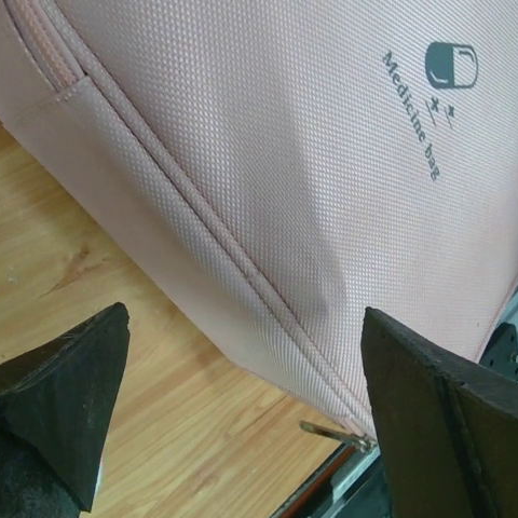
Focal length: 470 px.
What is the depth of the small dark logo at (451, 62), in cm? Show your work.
Actual size ~ 1.7 cm
Edge pixels: (451, 43), (451, 89)
Size in the image = 89 - 43 = 46 px
Distance from the camera = focal length * actual size / size in the image = 470 * 1.7 / 46 = 17.4 cm
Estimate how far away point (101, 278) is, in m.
0.213
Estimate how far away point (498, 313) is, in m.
0.233
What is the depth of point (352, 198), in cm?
15.6
